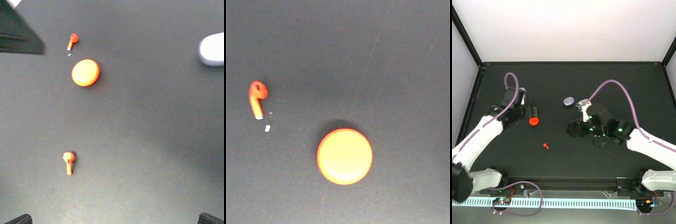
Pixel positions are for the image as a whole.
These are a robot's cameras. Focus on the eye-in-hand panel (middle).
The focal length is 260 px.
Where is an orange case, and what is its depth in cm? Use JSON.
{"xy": [344, 156], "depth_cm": 22.7}
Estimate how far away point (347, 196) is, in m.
0.240
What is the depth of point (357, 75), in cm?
26.3
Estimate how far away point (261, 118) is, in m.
0.235
